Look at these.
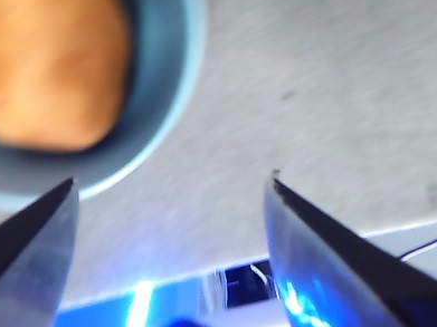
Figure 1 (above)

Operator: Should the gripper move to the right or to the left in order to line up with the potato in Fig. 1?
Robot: Left
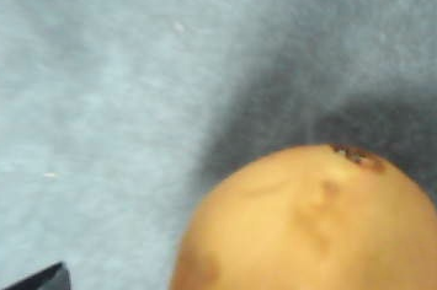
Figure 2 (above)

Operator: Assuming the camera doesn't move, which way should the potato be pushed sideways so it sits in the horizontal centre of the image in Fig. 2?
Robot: Left
